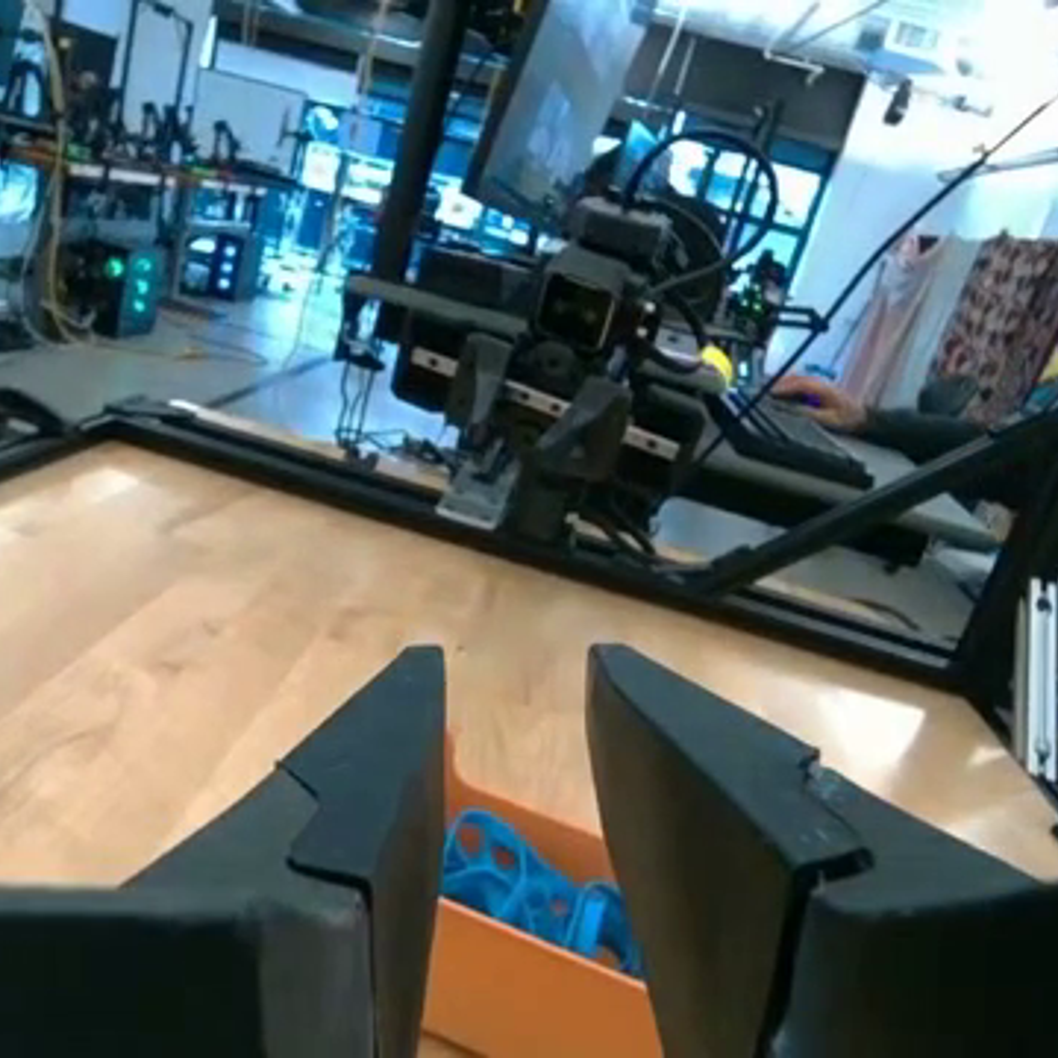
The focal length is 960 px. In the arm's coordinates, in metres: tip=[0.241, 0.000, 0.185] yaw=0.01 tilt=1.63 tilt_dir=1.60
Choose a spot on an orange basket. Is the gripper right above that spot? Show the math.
Orange basket: at (521, 997)
Going straight down, the gripper lands: below the image
Offset right in the image: about 0.057 m
Offset up in the image: about 0.133 m
Image right, in the arm's axes = (cos(yaw), sin(yaw)) = (cos(0.01), sin(0.01)) = (1.000, 0.010)
Image up, in the arm's axes = (-sin(yaw), cos(yaw)) = (-0.010, 1.000)
Move = offset right * image right + offset up * image up = 0.057 * (1.000, 0.010) + 0.133 * (-0.010, 1.000) = (0.056, 0.134) m
Goal = tip + move = (0.241, 0.000) + (0.056, 0.134) = (0.297, 0.134) m
Length of the move = sqrt(0.056^2 + 0.134^2) = 0.145 m
Lined up (within 0.02 m)? 0.145 >= 0.02, so no
